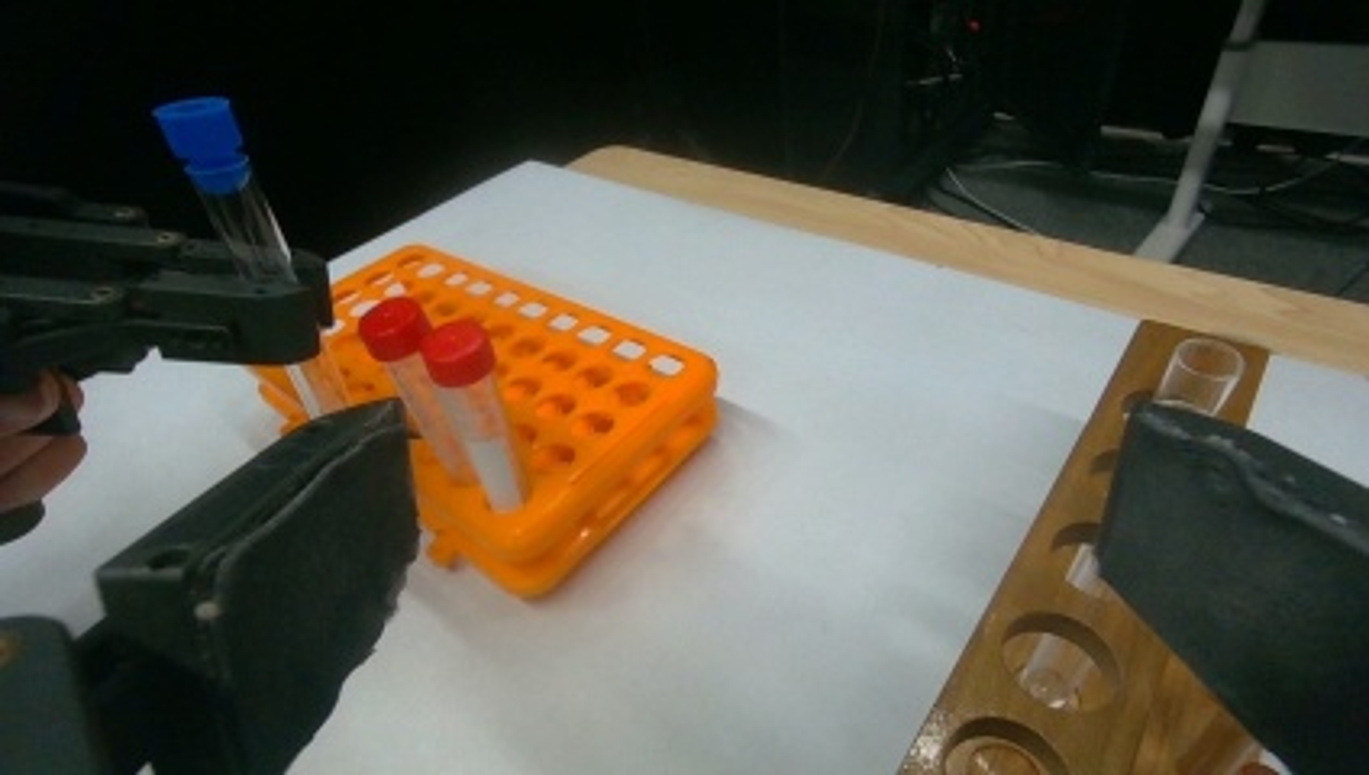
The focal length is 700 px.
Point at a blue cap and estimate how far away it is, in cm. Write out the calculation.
Pixel: (198, 121)
Edges: (180, 157), (237, 126)
Span in the image = sqrt((237 - 180)^2 + (157 - 126)^2) = 65 px
Actual span ≈ 1.5 cm
Depth = focal length * actual span / span in the image = 700 * 1.5 / 65 = 16.2 cm
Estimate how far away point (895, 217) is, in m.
0.516
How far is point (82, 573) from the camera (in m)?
0.322
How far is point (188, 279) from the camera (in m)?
0.188
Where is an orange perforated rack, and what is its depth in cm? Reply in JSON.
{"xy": [605, 385], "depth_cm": 30.1}
